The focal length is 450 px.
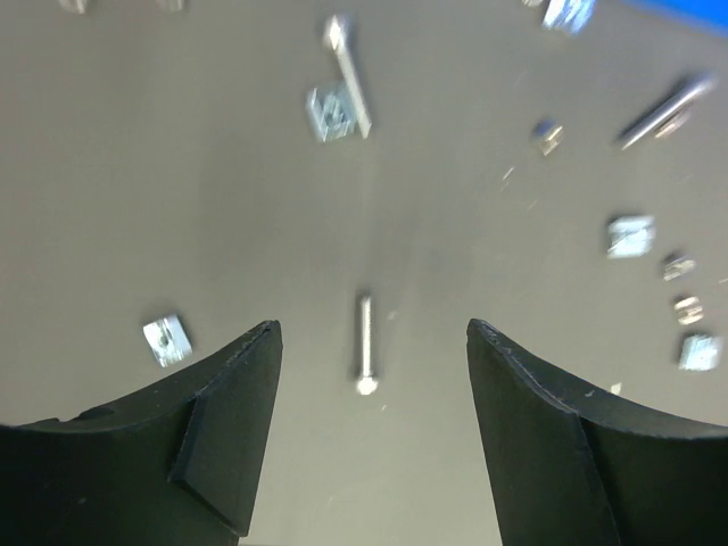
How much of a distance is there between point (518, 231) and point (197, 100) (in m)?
0.17

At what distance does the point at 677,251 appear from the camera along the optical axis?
24.3cm

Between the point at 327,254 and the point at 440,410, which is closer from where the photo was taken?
the point at 327,254

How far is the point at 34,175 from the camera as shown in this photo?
19.4 centimetres

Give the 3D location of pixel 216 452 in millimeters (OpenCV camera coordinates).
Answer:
(-31, 36, 90)

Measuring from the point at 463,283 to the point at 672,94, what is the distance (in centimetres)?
14.5

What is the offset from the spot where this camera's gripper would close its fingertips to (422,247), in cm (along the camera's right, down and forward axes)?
(2.6, -3.2, 7.4)

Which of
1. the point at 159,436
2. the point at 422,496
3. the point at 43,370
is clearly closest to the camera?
the point at 159,436

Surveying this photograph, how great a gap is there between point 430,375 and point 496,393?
0.421ft

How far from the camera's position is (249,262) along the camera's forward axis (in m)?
0.21

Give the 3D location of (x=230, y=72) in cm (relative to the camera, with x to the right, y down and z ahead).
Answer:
(-6.2, -9.0, 19.6)

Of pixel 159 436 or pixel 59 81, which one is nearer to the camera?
pixel 159 436

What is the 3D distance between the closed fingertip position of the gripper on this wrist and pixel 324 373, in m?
0.09

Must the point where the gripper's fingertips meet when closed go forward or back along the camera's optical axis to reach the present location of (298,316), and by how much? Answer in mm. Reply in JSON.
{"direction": "forward", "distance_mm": 73}

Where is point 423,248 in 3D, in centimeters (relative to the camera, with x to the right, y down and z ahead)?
(2.7, -1.3, 22.4)

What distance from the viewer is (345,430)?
237 millimetres

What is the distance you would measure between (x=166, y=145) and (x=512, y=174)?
16.5 centimetres

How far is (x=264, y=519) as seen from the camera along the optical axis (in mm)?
241

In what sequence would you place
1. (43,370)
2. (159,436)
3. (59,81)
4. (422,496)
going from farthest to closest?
1. (422,496)
2. (43,370)
3. (59,81)
4. (159,436)

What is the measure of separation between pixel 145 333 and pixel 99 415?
0.15 m

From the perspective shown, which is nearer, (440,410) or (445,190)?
(445,190)

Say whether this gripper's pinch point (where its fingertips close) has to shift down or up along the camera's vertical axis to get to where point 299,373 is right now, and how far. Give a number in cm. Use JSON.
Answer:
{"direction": "down", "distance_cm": 3.2}

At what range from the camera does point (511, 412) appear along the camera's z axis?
100mm

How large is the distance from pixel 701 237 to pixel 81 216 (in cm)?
31.8

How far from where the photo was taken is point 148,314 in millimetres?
212

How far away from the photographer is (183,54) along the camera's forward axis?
0.19 m

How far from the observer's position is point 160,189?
202 millimetres
